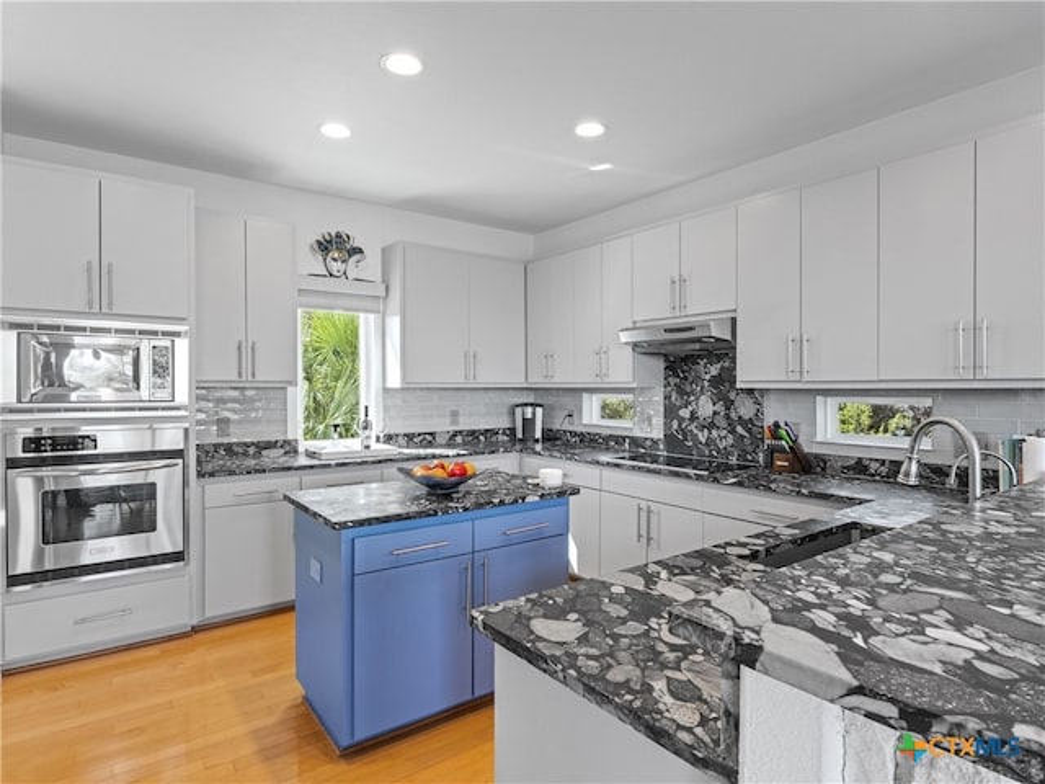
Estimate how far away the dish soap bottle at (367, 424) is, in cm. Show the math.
Edge pixels: (365, 404), (367, 449)
Physical size: about 33.1 cm
Size in pixels = sqrt((367 - 365)^2 + (449 - 404)^2) = 45 px
Focal length: about 610 px
Distance = focal length * physical size / size in pixels = 610 * 33.1 / 45 = 448.7 cm
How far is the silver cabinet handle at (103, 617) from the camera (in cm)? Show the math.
Edge pixels: (73, 622), (133, 610)
Physical size: about 30.3 cm
Size in pixels = sqrt((133 - 73)^2 + (622 - 610)^2) = 61 px
Distance = focal length * physical size / size in pixels = 610 * 30.3 / 61 = 303.0 cm
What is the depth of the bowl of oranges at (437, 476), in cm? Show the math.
Edge pixels: (398, 471), (477, 471)
Physical size: about 32.3 cm
Size in pixels = 477 - 398 = 79 px
Distance = focal length * physical size / size in pixels = 610 * 32.3 / 79 = 249.4 cm
